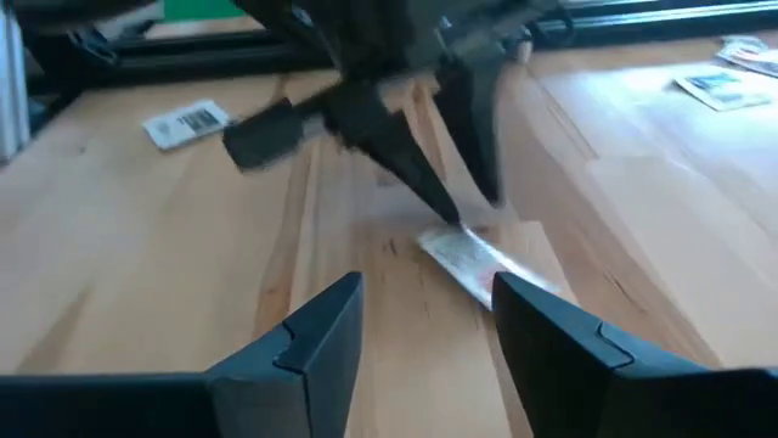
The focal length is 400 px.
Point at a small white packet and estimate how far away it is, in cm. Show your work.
Pixel: (196, 121)
Edge pixels: (151, 137), (224, 110)
Size in pixels = √((224 - 151)² + (137 - 110)²) = 78 px
Actual size ≈ 5.7 cm
Depth = focal length · actual size / size in pixels = 400 · 5.7 / 78 = 29.2 cm
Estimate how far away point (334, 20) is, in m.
0.166
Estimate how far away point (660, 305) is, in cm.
17.3
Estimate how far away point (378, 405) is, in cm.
15.0
